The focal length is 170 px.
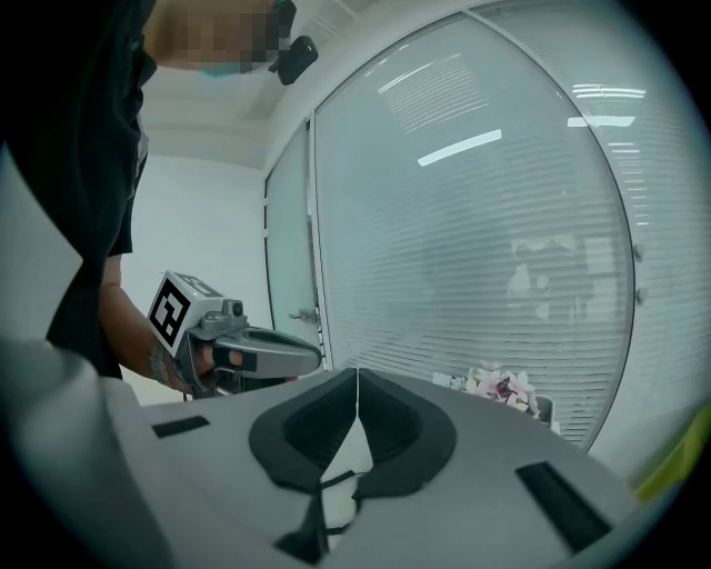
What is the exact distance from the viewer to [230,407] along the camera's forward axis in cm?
4.8

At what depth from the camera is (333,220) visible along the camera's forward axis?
0.760 metres

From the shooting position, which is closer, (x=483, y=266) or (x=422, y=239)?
(x=483, y=266)

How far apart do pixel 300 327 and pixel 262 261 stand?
0.908 metres

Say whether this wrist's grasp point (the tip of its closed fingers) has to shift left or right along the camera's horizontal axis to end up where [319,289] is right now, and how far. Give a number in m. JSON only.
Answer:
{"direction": "left", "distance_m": 0.185}

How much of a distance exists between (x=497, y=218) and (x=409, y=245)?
0.853ft

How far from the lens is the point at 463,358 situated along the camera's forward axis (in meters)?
0.413

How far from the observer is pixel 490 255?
1.164 ft

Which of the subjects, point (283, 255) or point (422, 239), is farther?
point (283, 255)

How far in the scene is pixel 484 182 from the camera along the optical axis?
33.5 cm

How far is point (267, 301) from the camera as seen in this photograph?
1.531 m

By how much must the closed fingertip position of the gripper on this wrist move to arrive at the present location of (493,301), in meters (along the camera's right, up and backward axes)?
(0.351, 0.010, -0.249)

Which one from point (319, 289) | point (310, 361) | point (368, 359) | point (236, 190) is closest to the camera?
point (310, 361)

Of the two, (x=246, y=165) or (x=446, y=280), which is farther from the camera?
(x=246, y=165)

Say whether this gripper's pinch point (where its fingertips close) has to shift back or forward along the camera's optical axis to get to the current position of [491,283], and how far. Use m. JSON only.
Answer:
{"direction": "forward", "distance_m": 0.252}

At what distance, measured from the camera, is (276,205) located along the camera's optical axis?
1275mm

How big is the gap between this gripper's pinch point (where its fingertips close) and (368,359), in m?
0.625

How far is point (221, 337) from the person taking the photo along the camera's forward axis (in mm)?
137

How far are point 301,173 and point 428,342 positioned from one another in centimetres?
113.9

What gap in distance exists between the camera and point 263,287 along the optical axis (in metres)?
1.521

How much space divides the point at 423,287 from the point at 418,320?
109mm

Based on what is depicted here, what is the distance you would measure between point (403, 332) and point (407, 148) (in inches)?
24.93

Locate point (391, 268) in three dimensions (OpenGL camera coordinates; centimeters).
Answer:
(11.7, 5.6, -56.7)

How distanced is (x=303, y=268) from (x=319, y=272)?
15.4 cm

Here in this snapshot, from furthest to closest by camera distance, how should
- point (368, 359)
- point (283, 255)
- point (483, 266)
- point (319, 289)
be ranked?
point (283, 255)
point (319, 289)
point (368, 359)
point (483, 266)

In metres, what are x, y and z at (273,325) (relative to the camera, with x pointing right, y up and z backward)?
(-0.817, -0.395, -1.530)

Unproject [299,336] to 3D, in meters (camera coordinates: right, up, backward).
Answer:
(-0.381, -0.339, -1.052)
